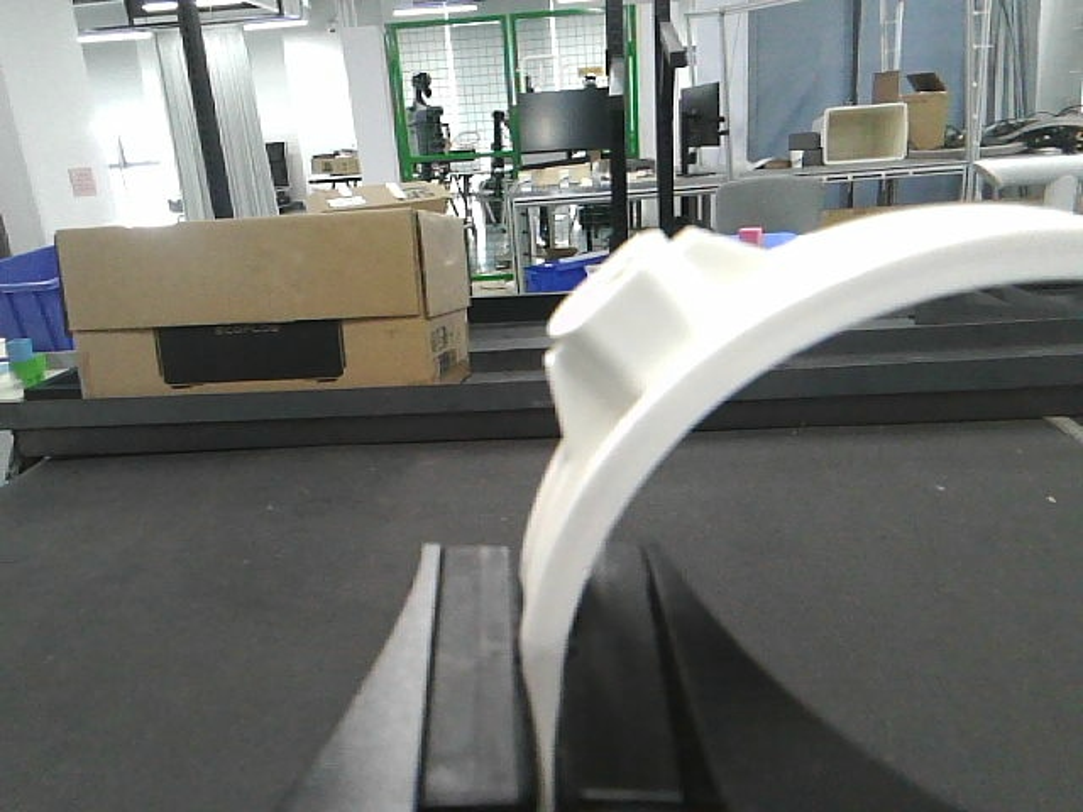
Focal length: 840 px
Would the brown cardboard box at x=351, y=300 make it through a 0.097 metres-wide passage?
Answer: nope
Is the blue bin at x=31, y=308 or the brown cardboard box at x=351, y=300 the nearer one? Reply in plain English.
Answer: The nearer to the camera, of the blue bin at x=31, y=308 and the brown cardboard box at x=351, y=300, is the brown cardboard box.
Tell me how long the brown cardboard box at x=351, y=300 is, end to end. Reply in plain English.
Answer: Measured end to end, the brown cardboard box at x=351, y=300 is approximately 506 millimetres.
